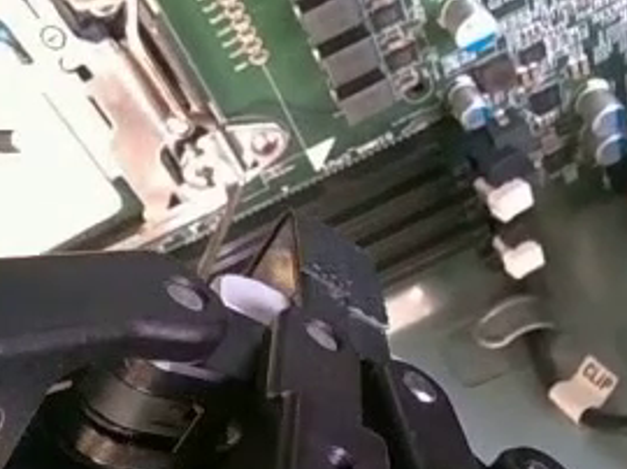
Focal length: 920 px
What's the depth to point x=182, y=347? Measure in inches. 4.1 in
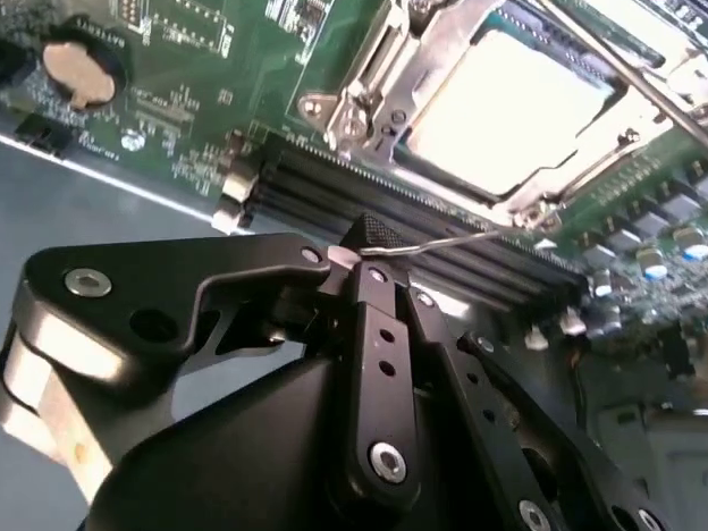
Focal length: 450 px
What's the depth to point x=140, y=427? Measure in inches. 2.5 in
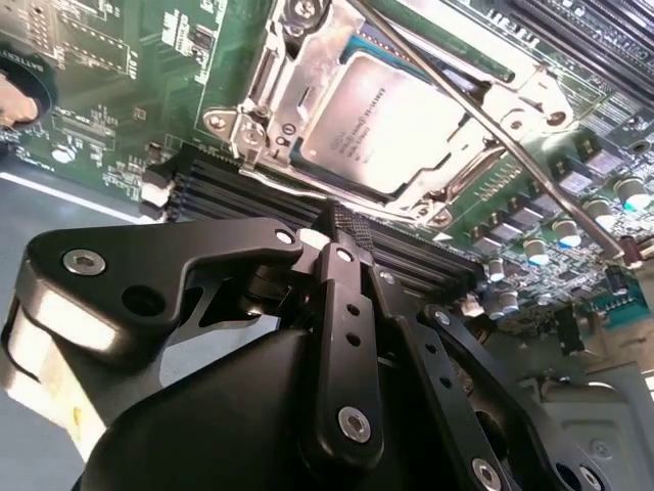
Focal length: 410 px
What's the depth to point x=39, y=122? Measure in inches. 5.7 in
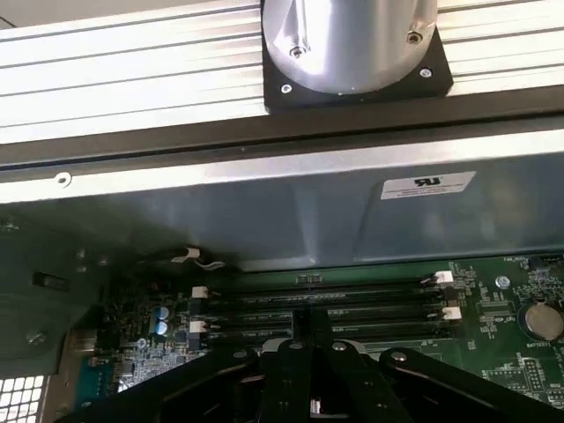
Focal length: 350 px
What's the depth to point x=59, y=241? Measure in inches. 6.2 in
